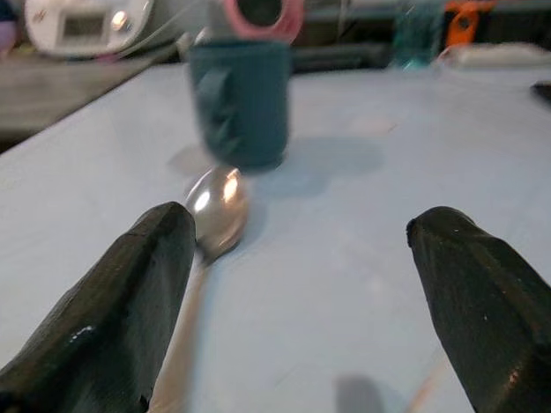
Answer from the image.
Operator: How do the point at (182, 341) and the point at (277, 243) compare, which is closer to the camera?
Robot: The point at (182, 341)
Operator: Which is the more distant of the point at (450, 247) and the point at (524, 84)?
Robot: The point at (524, 84)
Operator: The point at (197, 207) is how far from the camera? No need to be exact.
Robot: 0.21 m
Operator: How far back from the lens is the point at (205, 370)? No need to be exact.
Robot: 0.14 m
Operator: Give me the depth of the point at (195, 97). No need to be exact.
Robot: 0.25 m
Operator: How far do you reckon the point at (277, 243) is from the point at (197, 207)? No need to be exact.
Robot: 0.05 m
